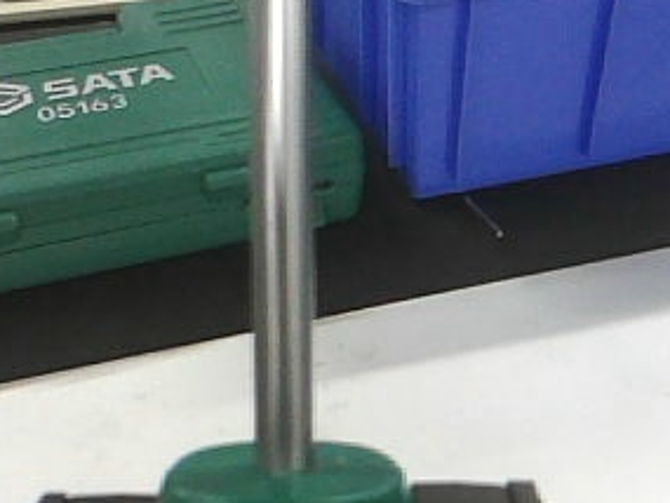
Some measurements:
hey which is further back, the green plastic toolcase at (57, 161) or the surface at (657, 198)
the surface at (657, 198)
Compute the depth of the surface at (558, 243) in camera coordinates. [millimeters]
829 millimeters
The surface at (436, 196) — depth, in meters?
0.833 meters
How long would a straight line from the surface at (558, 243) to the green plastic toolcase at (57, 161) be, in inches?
13.8 inches
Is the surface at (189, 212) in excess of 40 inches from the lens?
no
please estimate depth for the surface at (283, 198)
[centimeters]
12.9 centimeters
